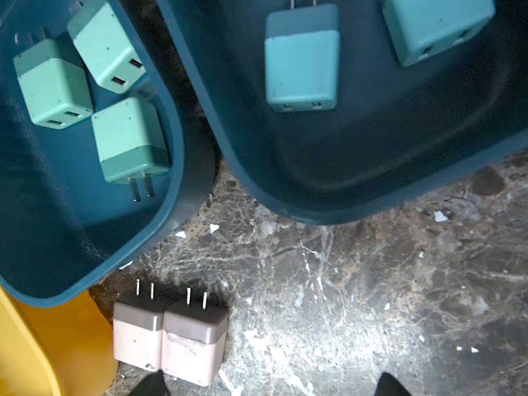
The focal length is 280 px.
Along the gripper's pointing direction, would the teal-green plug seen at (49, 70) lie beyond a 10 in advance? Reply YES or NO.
NO

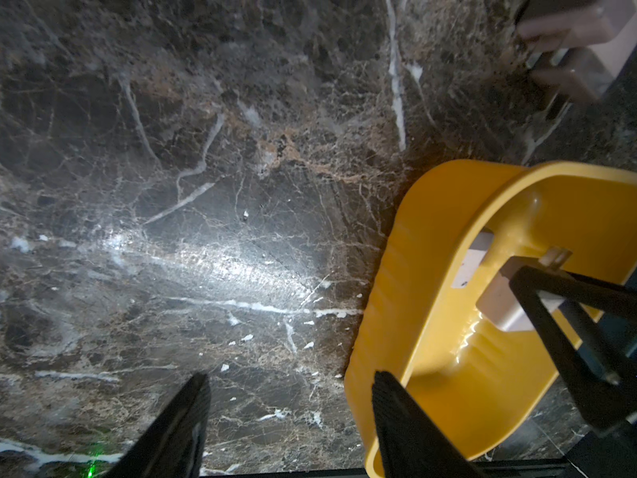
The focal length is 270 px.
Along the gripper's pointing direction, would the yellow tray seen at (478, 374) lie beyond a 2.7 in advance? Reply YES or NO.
YES

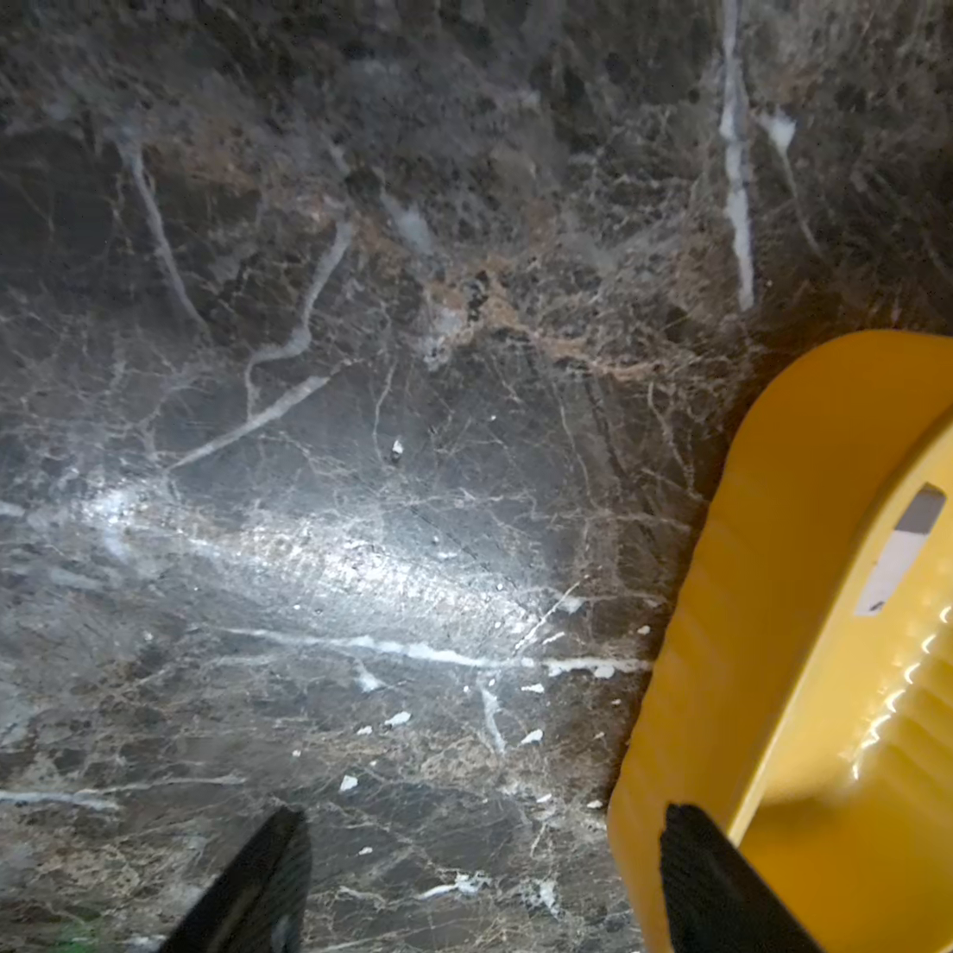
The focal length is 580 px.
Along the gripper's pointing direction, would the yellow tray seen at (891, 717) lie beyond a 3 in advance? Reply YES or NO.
YES

